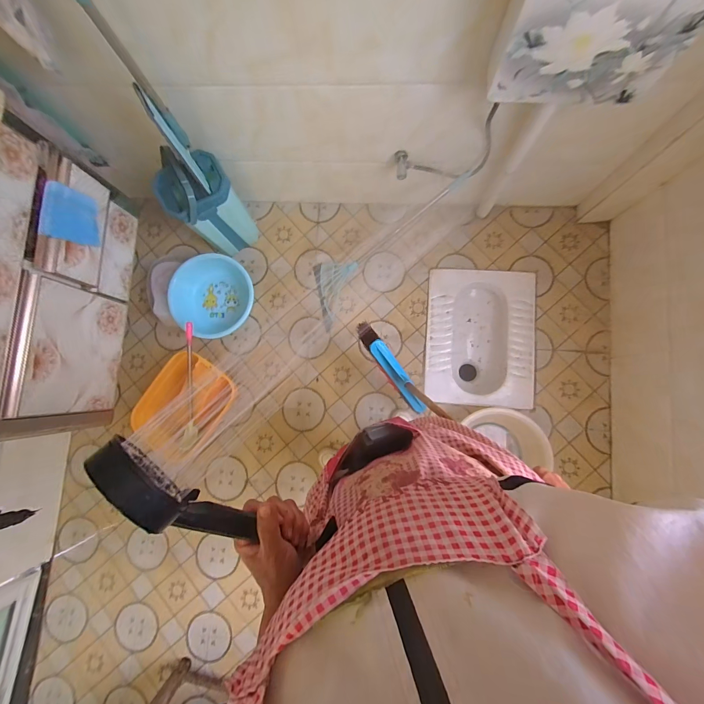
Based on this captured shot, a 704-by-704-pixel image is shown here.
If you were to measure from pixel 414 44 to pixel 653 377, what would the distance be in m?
1.23

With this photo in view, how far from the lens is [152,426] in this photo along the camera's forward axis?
48.38 inches

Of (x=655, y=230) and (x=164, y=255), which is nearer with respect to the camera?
(x=655, y=230)

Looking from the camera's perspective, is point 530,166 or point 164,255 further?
point 164,255

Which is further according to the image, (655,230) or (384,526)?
(655,230)

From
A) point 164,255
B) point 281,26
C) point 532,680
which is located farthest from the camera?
point 164,255

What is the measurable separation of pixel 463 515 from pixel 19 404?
103.6cm

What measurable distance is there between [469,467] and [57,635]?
187.7cm

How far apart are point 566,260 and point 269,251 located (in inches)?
49.77

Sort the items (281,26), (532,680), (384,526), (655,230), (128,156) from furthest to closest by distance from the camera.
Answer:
(128,156), (655,230), (281,26), (384,526), (532,680)

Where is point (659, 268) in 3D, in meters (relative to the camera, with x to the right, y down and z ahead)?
(1.055, -0.286, 1.114)

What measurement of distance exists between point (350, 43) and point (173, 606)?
1.97m

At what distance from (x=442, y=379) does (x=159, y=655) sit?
61.89 inches

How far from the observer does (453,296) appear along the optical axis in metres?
1.42

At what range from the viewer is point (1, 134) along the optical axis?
2.305 feet

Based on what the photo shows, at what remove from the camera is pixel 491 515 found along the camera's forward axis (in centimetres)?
22.8

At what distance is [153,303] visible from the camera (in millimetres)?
1360

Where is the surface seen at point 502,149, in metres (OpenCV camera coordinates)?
(0.474, -0.641, 1.024)

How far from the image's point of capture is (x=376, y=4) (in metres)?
0.67

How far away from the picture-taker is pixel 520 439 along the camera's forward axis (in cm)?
126.9

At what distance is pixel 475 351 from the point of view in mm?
1456

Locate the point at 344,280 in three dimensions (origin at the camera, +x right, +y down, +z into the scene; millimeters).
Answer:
(-30, -301, 1361)

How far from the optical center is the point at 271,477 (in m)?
1.34
